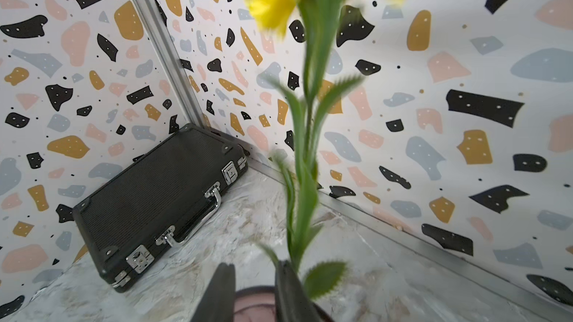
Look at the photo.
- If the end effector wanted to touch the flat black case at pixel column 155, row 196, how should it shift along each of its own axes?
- left: 18.4 cm, then down: 20.9 cm, then forward: 29.1 cm
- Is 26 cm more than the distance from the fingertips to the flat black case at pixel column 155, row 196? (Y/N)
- N
